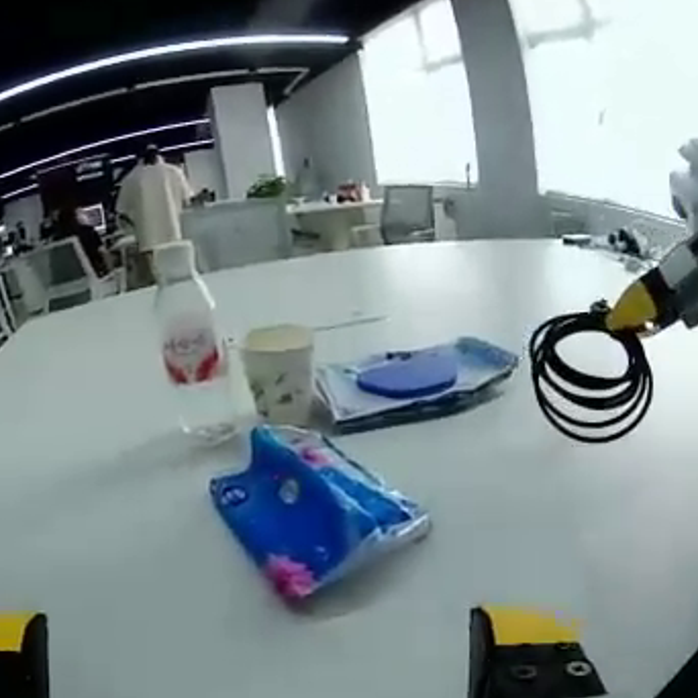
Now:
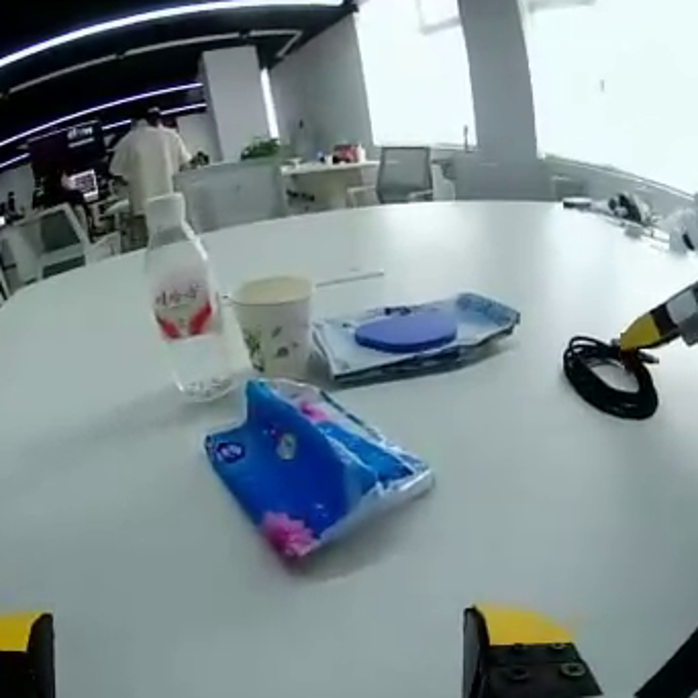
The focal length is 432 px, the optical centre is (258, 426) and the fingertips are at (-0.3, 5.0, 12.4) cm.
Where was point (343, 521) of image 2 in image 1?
[344, 564]
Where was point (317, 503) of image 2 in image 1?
[318, 546]
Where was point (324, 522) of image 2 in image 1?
[325, 565]
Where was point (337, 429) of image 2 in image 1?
[338, 475]
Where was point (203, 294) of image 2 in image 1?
[210, 342]
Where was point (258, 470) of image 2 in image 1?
[261, 513]
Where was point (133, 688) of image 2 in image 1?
out of view
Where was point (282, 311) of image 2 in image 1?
[286, 358]
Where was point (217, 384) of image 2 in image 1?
[222, 428]
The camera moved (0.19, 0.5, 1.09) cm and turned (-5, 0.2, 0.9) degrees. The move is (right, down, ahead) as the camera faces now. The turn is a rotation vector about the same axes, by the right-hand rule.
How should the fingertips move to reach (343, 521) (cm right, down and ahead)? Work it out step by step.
In image 1: (344, 564)
Lens distortion: small
Corrected for the turn = (344, 564) rotated by (5, -0.2, -0.9) degrees = (342, 522)
Shift in x = 342 - 343 = -1 px, too small to triangulate
Depth by eye: about 22.4 cm
Right of the camera: about 4.6 cm
Down from the camera: about 5.1 cm
Offset = (right, down, depth) - fingertips = (4.6, 5.1, 22.4) - (-0.3, 5.0, 12.4) = (4.9, 0.1, 10.0) cm
Is that point where the fingertips would close? no
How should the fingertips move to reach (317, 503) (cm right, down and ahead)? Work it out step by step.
In image 1: (318, 546)
Lens distortion: small
Corrected for the turn = (318, 546) rotated by (5, -0.2, -0.9) degrees = (317, 505)
Shift in y = 505 - 503 = 2 px, too small to triangulate
Depth by eye: about 24.6 cm
Right of the camera = (x - centre x) * depth / focal length = (317 - 258) * 24.6 / 432 = 3.4 cm
Down from the camera = (y - centre y) * depth / focal length = (503 - 426) * 24.6 / 432 = 4.4 cm
Offset = (right, down, depth) - fingertips = (3.4, 4.4, 24.6) - (-0.3, 5.0, 12.4) = (3.7, -0.6, 12.2) cm
Is that point where the fingertips would close? no
